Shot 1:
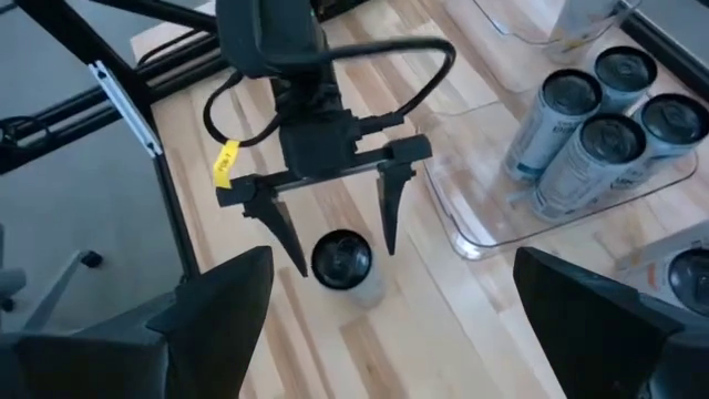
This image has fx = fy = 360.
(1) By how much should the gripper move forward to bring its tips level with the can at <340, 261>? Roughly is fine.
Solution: Roughly 18 cm ahead of the tips.
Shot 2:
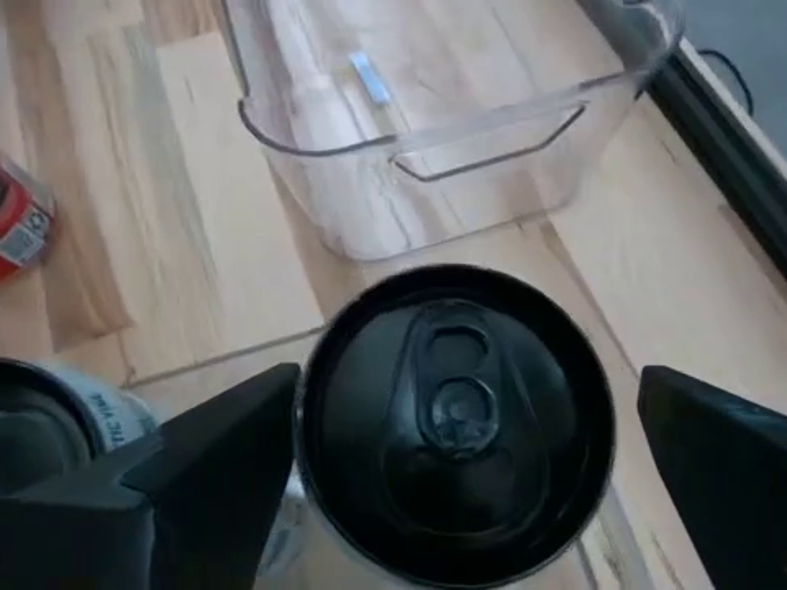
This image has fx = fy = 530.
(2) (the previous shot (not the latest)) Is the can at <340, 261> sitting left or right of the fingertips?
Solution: That's left.
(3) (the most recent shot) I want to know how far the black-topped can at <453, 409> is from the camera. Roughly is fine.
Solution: 10 cm.
